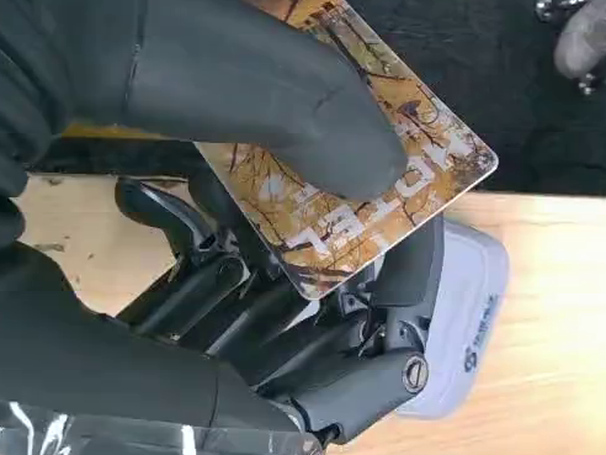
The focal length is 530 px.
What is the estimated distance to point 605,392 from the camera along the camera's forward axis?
11.68 inches

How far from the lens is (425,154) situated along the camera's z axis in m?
0.121

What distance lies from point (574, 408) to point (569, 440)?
0.074ft

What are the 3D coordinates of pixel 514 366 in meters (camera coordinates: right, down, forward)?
(0.112, 0.074, 0.266)

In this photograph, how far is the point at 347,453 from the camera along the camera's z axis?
24.1 centimetres

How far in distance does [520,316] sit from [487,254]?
2.55 inches

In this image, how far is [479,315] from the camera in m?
0.222

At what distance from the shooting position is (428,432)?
25.6 cm

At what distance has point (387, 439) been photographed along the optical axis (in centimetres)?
24.8

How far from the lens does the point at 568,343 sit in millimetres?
277

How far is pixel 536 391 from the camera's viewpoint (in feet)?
0.906

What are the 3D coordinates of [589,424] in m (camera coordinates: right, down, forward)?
(0.176, 0.122, 0.298)

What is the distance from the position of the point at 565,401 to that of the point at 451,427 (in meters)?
0.081

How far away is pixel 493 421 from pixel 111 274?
7.98 inches

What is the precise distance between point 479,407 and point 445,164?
0.627 ft

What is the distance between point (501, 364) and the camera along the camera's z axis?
0.263 m

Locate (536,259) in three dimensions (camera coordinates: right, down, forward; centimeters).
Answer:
(11.9, 1.6, 25.6)
